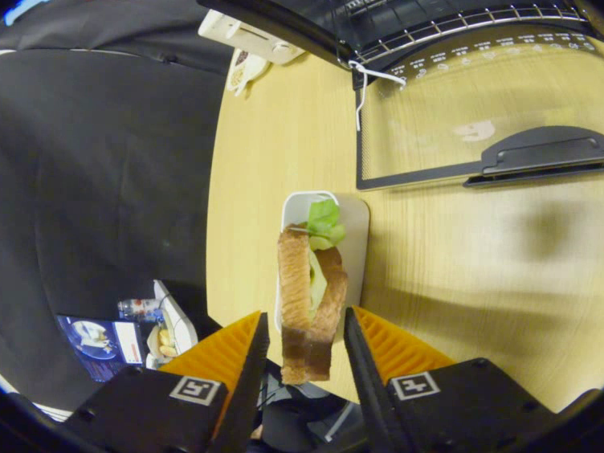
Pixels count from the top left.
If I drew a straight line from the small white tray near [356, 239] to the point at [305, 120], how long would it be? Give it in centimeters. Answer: 19.3 cm.
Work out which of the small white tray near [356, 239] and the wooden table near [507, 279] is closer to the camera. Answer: The wooden table.
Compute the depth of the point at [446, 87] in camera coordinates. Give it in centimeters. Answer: 16.3 cm.
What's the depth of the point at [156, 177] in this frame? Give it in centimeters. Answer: 88.7 cm.
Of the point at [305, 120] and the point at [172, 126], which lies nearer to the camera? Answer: The point at [305, 120].
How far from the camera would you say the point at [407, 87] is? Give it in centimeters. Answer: 19.3 cm.
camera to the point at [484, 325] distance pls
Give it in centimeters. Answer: 14.7 cm.
